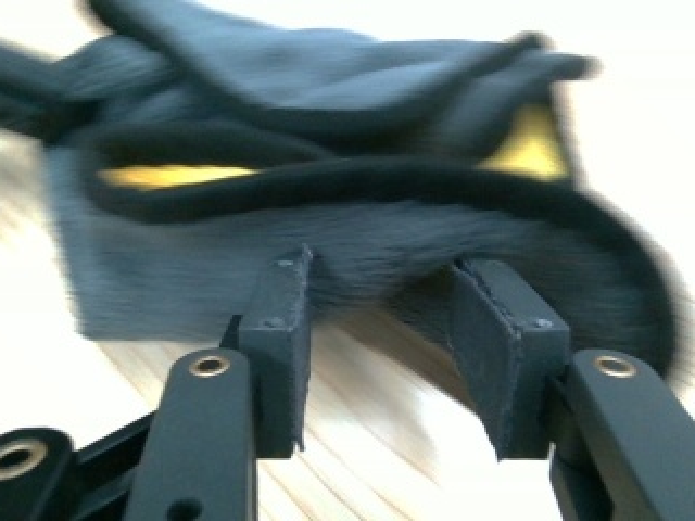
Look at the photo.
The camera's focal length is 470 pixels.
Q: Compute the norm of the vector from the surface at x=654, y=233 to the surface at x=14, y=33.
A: 31.7 centimeters
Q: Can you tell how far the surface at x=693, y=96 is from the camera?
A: 20.9 centimeters
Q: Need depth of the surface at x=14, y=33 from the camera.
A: 24.5 centimeters
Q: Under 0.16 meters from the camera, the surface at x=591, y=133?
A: no
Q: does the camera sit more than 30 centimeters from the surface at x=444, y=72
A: no
